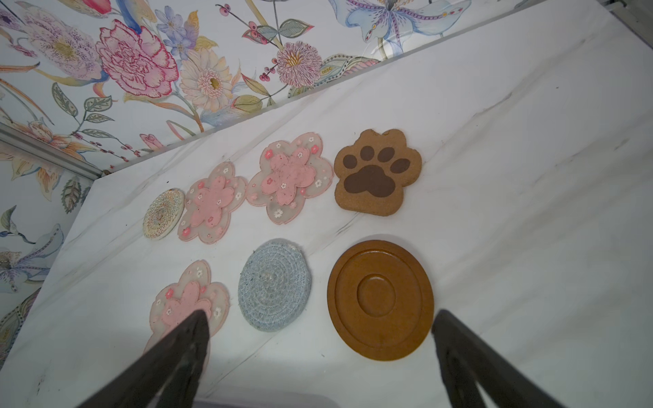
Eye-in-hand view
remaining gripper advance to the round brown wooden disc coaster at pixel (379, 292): 11 cm
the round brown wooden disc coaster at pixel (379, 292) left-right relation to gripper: right
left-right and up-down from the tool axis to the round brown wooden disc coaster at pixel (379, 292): 7 cm to the right, 11 cm down
